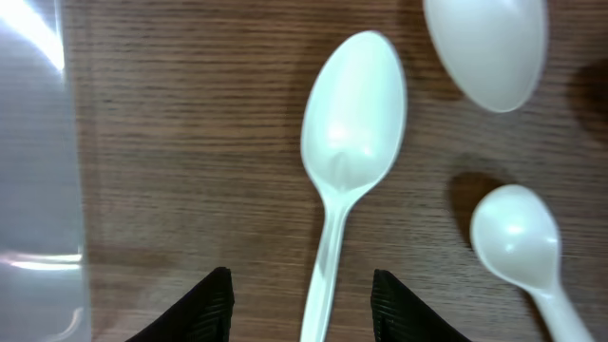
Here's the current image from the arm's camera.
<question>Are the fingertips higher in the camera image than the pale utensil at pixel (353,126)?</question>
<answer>No.</answer>
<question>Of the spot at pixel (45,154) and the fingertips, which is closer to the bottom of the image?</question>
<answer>The fingertips are nearer the bottom of the image than the spot at pixel (45,154).</answer>
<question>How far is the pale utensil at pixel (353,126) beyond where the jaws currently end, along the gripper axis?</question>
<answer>3.8 cm in the pointing direction.</answer>
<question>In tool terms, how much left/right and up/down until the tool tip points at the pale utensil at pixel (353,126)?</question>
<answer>Shift 1.9 cm to the right and 3.8 cm up.</answer>
